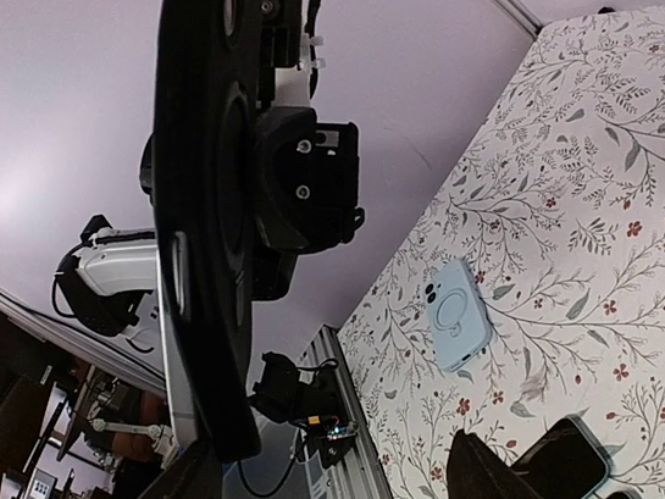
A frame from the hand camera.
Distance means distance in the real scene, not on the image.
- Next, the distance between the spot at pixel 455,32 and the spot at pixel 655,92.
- 42.0 centimetres
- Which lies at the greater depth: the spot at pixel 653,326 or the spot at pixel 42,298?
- the spot at pixel 42,298
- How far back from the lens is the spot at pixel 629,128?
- 36.7 centimetres
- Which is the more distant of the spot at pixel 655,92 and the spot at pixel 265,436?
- the spot at pixel 265,436
